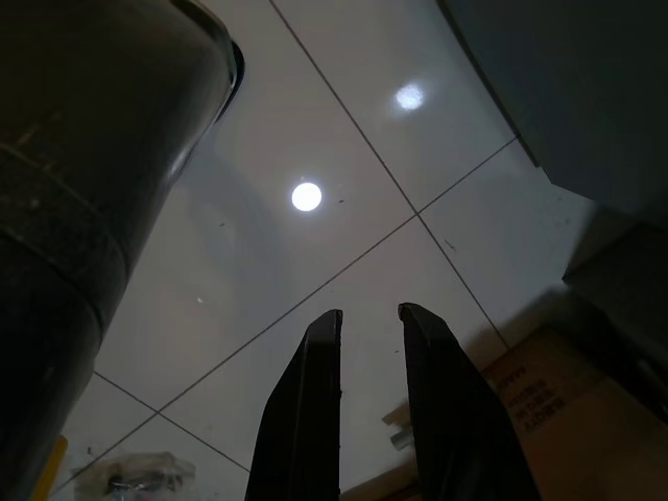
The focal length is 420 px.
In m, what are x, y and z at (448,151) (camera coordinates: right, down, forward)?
(0.169, -0.139, 0.627)

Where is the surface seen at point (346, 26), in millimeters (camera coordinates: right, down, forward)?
(14, -281, 540)

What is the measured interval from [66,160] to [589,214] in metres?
0.80

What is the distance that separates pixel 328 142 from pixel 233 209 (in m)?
0.17

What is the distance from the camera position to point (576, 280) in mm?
738

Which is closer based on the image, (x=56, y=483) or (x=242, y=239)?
(x=242, y=239)

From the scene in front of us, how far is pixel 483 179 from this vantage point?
0.65 meters

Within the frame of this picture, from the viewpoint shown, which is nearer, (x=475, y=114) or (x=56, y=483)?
(x=475, y=114)

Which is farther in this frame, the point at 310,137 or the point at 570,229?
the point at 570,229

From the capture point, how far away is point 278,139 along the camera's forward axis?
578 mm

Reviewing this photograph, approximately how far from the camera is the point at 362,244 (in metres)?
0.66

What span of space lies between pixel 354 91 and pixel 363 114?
33mm

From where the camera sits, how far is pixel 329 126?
1.916 ft

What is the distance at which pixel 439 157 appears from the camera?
0.63 metres

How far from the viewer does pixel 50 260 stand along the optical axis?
61 millimetres

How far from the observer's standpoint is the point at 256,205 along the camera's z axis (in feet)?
1.99

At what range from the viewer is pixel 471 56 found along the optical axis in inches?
22.79

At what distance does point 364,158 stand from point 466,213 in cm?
19.1

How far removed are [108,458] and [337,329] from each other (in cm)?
83.1

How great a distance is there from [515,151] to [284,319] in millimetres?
446

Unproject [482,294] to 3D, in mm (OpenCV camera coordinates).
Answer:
(258, 85, 735)
